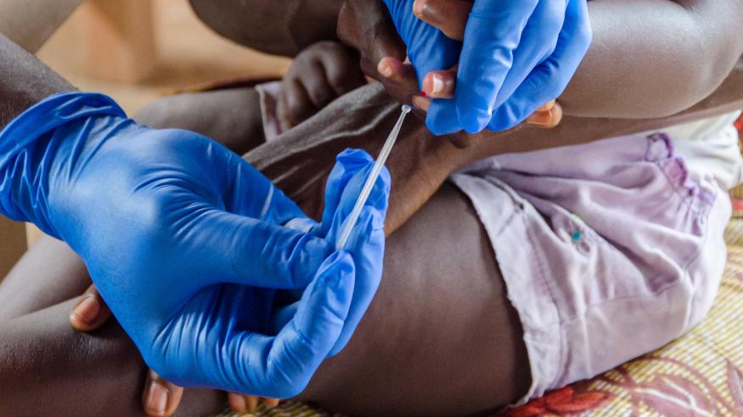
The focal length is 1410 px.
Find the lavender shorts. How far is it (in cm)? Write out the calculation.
Position in the image: (599, 245)
Edges: (269, 135), (720, 277)
Size in pixels = √((720 − 269)² + (277 − 135)²) = 473 px
Real size ≈ 23.1 cm
Depth = focal length × real size / size in pixels = 1410 × 23.1 / 473 = 68.9 cm
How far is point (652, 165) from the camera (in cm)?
70.8
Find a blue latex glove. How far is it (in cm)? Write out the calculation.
Position in the image: (183, 245)
Edges: (2, 132), (343, 341)
Size in pixels = √((343 − 2)² + (341 − 132)²) = 400 px
Real size ≈ 16.6 cm
Depth = focal length × real size / size in pixels = 1410 × 16.6 / 400 = 58.5 cm
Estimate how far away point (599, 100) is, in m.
0.65
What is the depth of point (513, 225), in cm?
68.4
